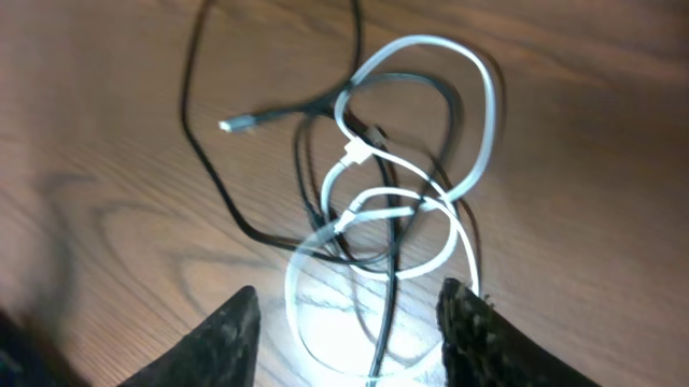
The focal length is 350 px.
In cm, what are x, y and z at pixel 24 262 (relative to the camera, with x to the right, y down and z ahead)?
(-34.7, 7.8, 37.9)

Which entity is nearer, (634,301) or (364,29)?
(634,301)

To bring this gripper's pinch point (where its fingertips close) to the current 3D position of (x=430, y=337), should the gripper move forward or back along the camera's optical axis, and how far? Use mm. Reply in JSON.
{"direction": "forward", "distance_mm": 129}

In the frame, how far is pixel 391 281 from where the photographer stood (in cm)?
23.2

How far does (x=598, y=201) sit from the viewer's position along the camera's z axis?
7.71 inches

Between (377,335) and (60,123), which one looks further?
(60,123)

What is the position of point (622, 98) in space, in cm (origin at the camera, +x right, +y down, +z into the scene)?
(15.8, -5.3, 19.5)

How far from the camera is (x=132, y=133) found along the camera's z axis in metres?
0.330

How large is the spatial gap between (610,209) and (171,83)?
346 mm

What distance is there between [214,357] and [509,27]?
0.240 m

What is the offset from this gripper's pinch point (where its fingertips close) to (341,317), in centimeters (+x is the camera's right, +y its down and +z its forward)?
(0.1, 5.4, 15.0)

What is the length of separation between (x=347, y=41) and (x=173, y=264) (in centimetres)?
23.5

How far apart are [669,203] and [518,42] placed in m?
0.123

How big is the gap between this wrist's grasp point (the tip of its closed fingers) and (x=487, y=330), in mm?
39

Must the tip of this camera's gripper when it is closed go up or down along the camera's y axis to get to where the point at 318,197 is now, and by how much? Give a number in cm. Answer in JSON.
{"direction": "up", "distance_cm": 3.1}

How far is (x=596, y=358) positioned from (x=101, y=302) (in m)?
0.397

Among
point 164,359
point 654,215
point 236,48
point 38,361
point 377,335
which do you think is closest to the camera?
point 164,359

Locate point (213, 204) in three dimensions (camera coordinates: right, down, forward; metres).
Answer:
(-0.106, 0.011, 0.291)

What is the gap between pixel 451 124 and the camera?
0.227 m

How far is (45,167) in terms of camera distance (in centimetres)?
37.4

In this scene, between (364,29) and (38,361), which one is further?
(38,361)

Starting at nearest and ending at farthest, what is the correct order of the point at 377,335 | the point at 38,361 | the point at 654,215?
the point at 654,215 < the point at 377,335 < the point at 38,361

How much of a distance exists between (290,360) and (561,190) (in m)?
0.216

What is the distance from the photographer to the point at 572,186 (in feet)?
0.658

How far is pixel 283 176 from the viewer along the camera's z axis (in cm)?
26.9

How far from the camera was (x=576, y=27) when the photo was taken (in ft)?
0.672

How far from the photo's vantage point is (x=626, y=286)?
18.9 cm
